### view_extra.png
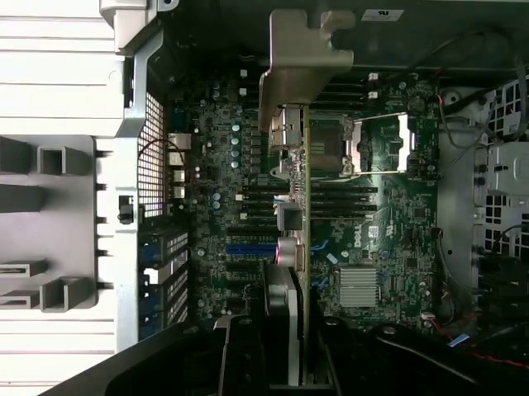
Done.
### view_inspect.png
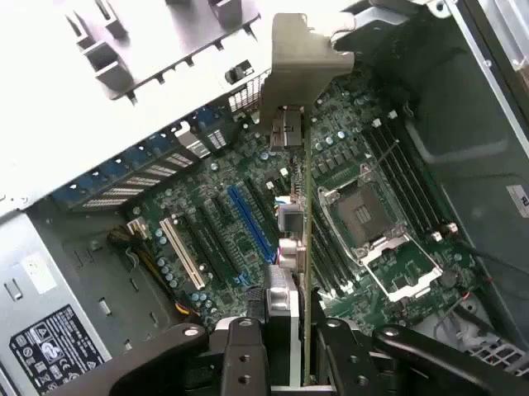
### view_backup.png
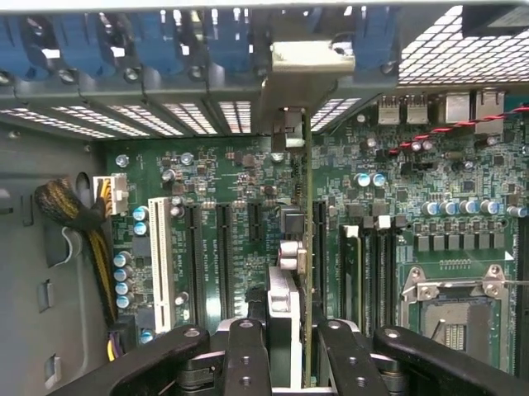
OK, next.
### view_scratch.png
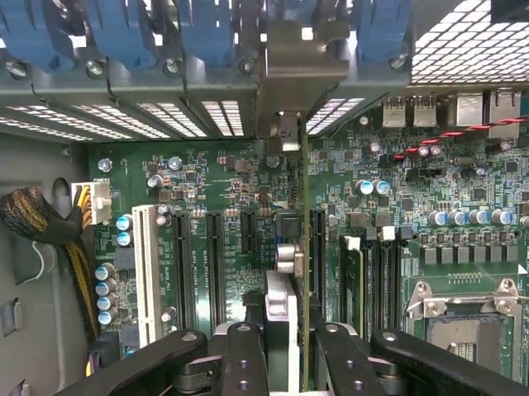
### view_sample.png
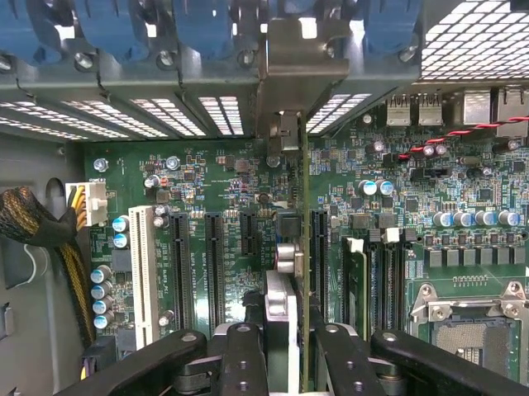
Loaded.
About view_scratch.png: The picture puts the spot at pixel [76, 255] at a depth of 17.9 centimeters.
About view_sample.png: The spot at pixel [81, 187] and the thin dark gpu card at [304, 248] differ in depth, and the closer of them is the thin dark gpu card at [304, 248].
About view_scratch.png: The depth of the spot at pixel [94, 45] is 8.5 centimeters.
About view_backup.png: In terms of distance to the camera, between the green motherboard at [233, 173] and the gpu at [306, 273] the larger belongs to the green motherboard.
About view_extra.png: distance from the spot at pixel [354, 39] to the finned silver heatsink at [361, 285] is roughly 26.0 centimeters
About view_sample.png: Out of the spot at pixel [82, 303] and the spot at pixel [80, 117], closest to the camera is the spot at pixel [80, 117].
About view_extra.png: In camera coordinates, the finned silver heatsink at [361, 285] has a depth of 37.0 centimeters.
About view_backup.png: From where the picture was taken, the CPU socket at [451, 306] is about 22.2 centimeters away.
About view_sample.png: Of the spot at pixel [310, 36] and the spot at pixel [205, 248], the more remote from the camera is the spot at pixel [205, 248].
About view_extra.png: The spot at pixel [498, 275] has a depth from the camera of 31.5 centimeters.
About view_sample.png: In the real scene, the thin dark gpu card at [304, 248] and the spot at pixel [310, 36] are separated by 7.6 centimeters, point to point.
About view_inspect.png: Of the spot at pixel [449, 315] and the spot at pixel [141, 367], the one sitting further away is the spot at pixel [449, 315].
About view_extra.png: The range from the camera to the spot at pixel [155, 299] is 26.2 centimeters.
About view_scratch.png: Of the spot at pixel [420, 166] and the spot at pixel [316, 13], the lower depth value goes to the spot at pixel [316, 13].
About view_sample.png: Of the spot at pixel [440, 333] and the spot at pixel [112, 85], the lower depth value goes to the spot at pixel [112, 85].
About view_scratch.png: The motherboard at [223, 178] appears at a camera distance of 19.7 centimeters.
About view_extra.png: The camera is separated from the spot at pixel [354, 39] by 30.7 centimeters.
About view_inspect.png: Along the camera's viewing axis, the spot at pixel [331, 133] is 37.0 centimeters out.
